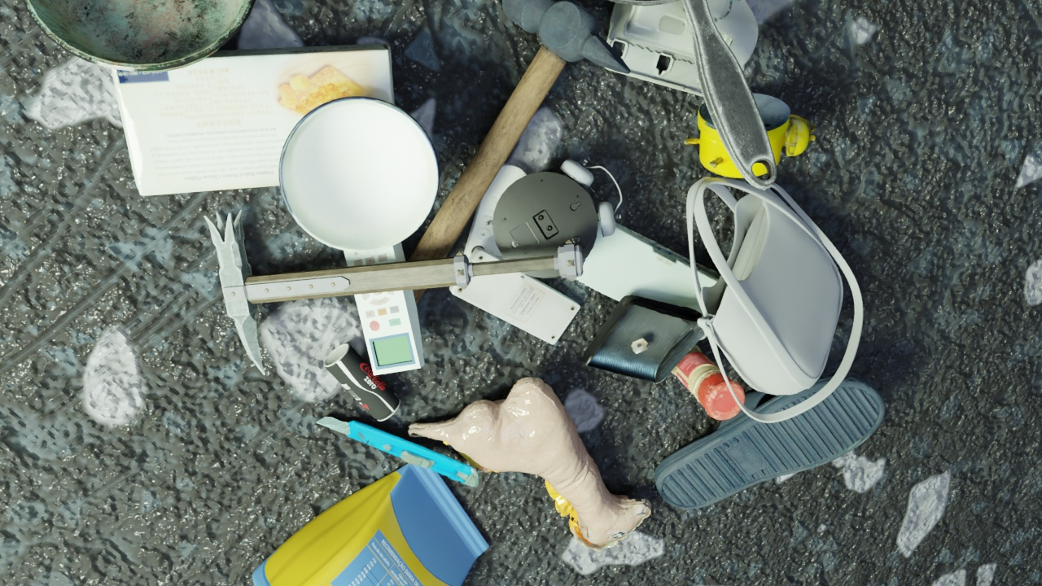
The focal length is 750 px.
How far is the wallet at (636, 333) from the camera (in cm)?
76.1
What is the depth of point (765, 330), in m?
0.667
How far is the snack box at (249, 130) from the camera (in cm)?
61.0
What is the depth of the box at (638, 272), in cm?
75.3
